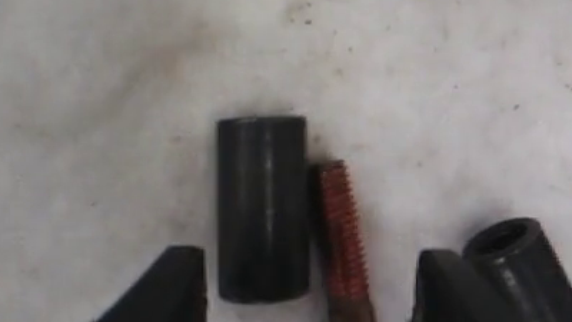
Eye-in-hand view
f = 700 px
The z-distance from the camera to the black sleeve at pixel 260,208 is 12.9 cm.
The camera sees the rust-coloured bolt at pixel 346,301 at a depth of 13.9 cm.
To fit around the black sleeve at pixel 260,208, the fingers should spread 1.7 cm.
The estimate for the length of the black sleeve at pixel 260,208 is 3.4 cm.
